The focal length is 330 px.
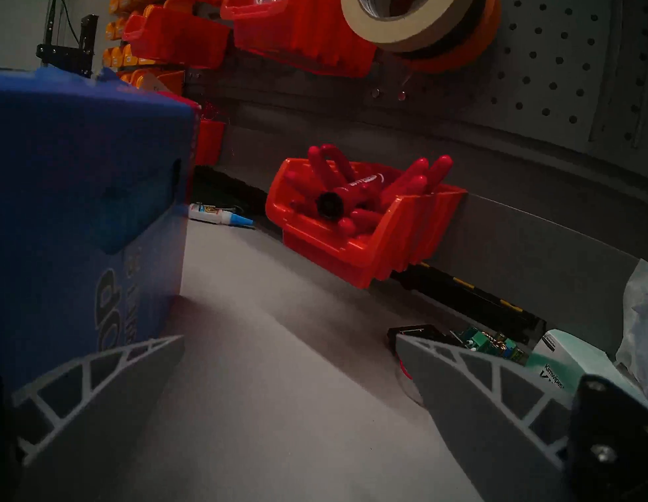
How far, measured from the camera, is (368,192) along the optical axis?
221 mm

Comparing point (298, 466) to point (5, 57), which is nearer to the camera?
point (298, 466)

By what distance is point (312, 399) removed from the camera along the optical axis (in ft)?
0.762

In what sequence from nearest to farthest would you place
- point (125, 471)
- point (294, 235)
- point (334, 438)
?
point (125, 471) < point (334, 438) < point (294, 235)

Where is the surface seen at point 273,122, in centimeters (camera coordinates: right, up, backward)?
(-7.8, 20.4, -49.8)

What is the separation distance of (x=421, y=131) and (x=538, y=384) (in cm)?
33.8

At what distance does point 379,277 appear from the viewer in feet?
0.814

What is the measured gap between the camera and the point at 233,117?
554 millimetres

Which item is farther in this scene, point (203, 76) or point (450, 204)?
point (203, 76)

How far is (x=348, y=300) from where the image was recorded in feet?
1.281

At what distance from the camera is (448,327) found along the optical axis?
15.32 inches

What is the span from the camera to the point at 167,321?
26.6 cm

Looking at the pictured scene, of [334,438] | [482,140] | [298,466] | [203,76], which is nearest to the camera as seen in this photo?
[298,466]

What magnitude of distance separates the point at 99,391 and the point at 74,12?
103.76 inches

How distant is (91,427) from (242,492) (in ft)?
0.431

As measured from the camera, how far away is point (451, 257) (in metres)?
0.323

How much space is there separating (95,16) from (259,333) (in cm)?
93.2

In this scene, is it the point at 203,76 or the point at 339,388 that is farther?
the point at 203,76

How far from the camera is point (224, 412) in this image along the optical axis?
0.199 m

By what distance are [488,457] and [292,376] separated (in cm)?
19.8

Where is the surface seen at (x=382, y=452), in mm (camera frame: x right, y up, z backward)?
(40, -132, -203)

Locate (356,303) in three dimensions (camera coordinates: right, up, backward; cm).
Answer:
(4.0, -6.2, -38.9)

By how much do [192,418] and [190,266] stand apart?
0.214 m
